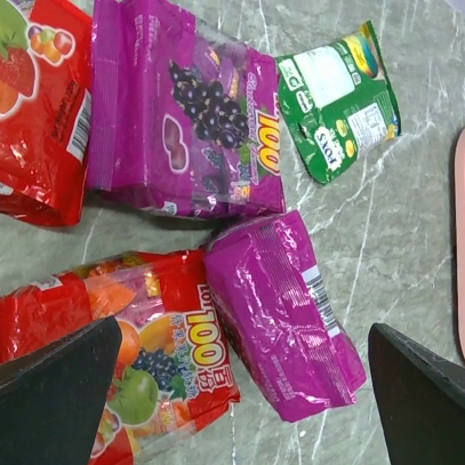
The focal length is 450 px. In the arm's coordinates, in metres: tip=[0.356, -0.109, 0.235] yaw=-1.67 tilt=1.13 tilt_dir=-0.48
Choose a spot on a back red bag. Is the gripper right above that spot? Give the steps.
Back red bag: pixel (173, 382)
Spot straight below the gripper: (64, 327)
Gap right in the picture ≈ 0.062 m
Gap up in the picture ≈ -0.038 m
Picture right, in the arm's axes = (cos(yaw), sin(yaw)) = (cos(-1.67), sin(-1.67)) = (-0.099, -0.995)
Picture up, in the arm's axes = (-sin(yaw), cos(yaw)) = (0.995, -0.099)
Move = gap right × picture right + gap up × picture up = 0.062 × (-0.099, -0.995) + (-0.038) × (0.995, -0.099) = (-0.044, -0.058) m
Goal = tip + move = (0.356, -0.109) + (-0.044, -0.058) = (0.312, -0.167) m
Distance to move = √((-0.044)² + (-0.058)²) = 0.073 m
Lined up (within 0.02 m)? 0.073 ≥ 0.02, so no
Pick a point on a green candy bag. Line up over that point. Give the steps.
Green candy bag: pixel (337, 102)
Spot straight below the gripper: (64, 327)
Gap right in the picture ≈ 0.249 m
Gap up in the picture ≈ 0.241 m
Picture right, in the arm's axes = (cos(yaw), sin(yaw)) = (cos(-1.67), sin(-1.67)) = (-0.099, -0.995)
Picture up, in the arm's axes = (-sin(yaw), cos(yaw)) = (0.995, -0.099)
Move = gap right × picture right + gap up × picture up = 0.249 × (-0.099, -0.995) + 0.241 × (0.995, -0.099) = (0.215, -0.272) m
Goal = tip + move = (0.356, -0.109) + (0.215, -0.272) = (0.571, -0.381) m
Distance to move = √(0.215² + (-0.272)²) = 0.347 m
Lined up to begin with (within 0.02 m)? 0.347 ≥ 0.02, so no
